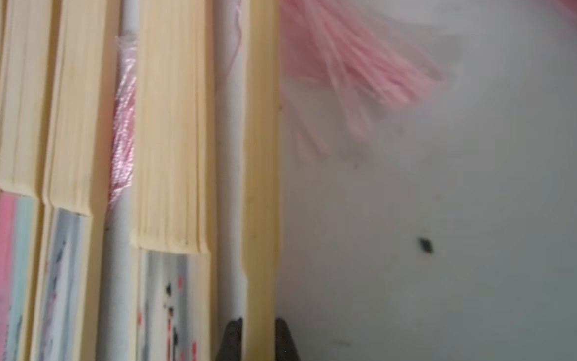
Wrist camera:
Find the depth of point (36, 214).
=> 0.116 m
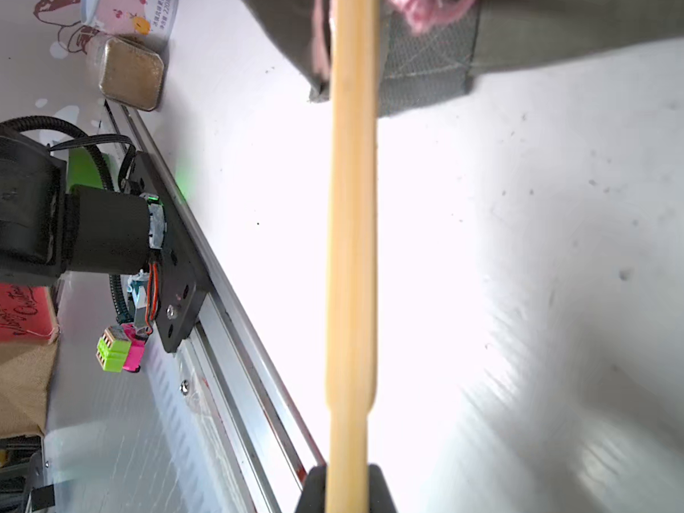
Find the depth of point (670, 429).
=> 0.092 m
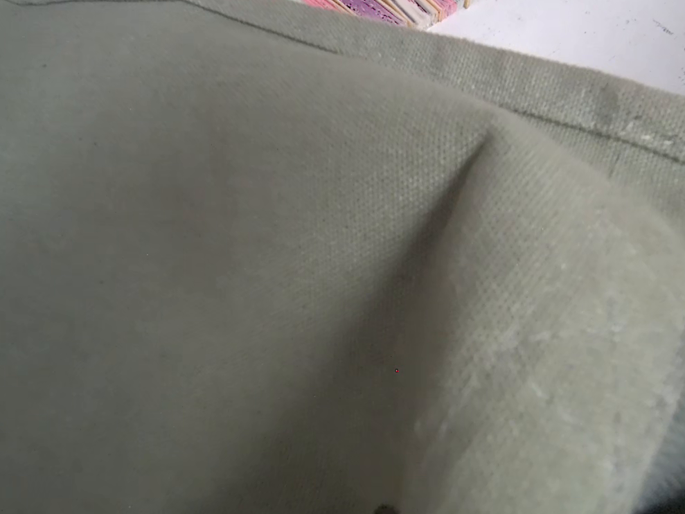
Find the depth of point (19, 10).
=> 0.197 m
